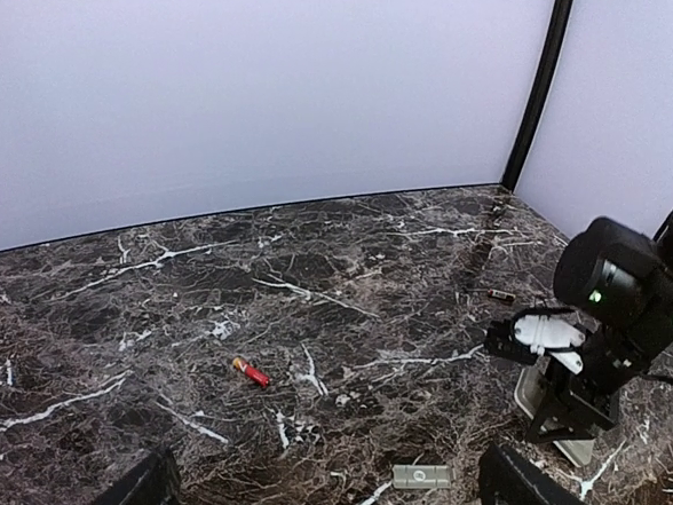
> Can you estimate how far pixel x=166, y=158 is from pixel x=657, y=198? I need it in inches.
35.4 inches
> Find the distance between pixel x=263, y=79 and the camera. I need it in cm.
55.2 centimeters
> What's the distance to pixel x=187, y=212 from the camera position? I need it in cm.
62.7 centimeters
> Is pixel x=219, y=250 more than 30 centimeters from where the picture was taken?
yes
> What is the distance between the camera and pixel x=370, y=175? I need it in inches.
29.6 inches
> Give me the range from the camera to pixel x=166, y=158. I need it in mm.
557 millimeters
